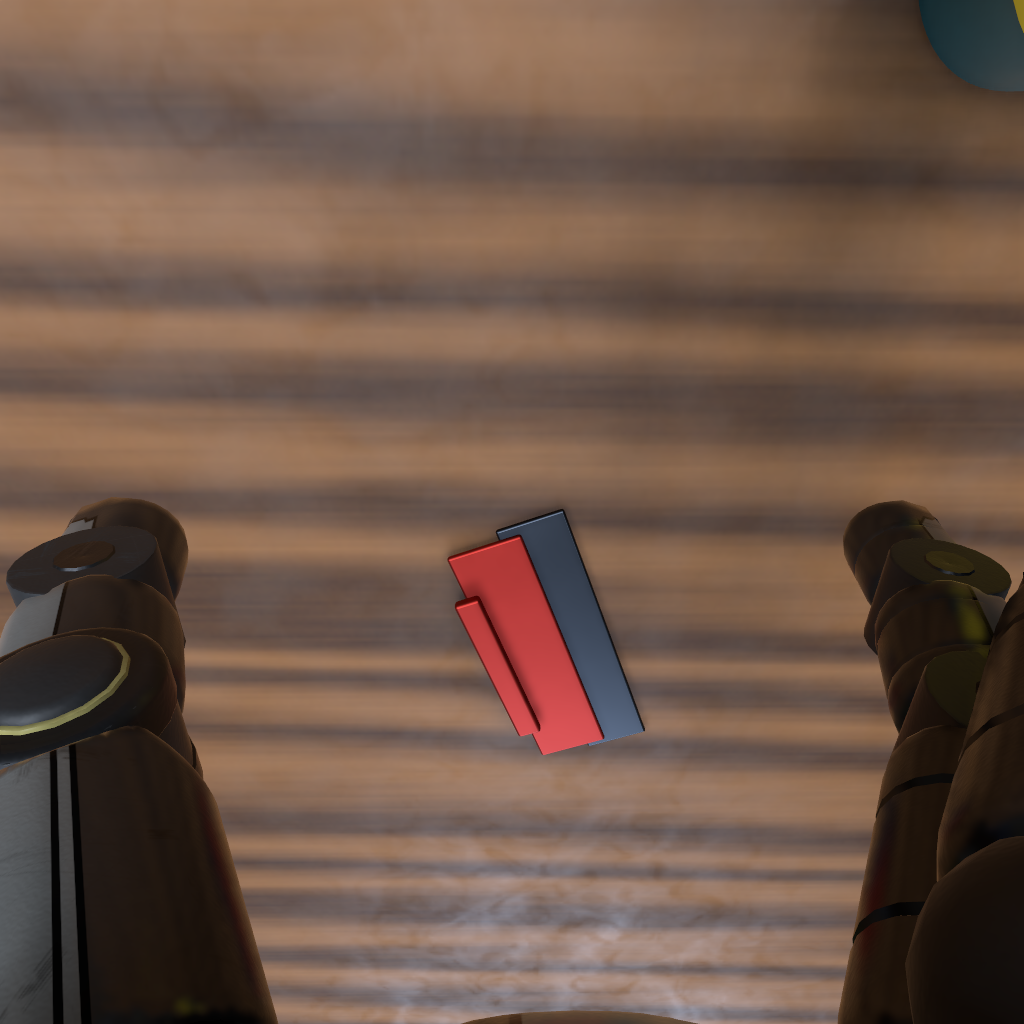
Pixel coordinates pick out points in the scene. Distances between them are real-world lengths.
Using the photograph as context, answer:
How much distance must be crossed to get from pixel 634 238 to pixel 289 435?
6.83 inches

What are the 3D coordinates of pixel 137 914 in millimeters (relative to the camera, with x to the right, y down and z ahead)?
(-37, 40, 65)

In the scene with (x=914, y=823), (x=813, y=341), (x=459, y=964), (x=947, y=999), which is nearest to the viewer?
(x=947, y=999)

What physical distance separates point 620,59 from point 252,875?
20.39 inches

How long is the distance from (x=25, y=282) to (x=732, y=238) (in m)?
0.29

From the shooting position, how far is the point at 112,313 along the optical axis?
273 millimetres

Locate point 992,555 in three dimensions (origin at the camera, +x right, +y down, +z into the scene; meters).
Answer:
(0.248, 0.022, 0.336)

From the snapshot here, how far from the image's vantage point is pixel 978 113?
0.798 feet

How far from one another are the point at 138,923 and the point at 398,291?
24.5cm

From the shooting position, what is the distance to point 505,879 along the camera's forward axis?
458 mm

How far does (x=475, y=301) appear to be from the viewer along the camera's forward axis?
0.27 metres

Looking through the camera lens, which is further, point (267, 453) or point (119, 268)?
point (267, 453)

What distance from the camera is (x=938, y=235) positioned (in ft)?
0.86

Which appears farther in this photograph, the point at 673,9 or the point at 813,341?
the point at 813,341

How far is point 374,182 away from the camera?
0.25 meters

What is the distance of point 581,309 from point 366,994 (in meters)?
0.56

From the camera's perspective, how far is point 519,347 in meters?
0.28

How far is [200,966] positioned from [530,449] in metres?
0.26

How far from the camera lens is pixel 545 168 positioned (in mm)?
250

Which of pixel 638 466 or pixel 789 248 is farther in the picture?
pixel 638 466

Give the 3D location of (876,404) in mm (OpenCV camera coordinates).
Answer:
(166, -49, 297)

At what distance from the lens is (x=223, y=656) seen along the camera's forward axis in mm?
361

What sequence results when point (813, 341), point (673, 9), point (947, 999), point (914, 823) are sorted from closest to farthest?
point (947, 999), point (914, 823), point (673, 9), point (813, 341)
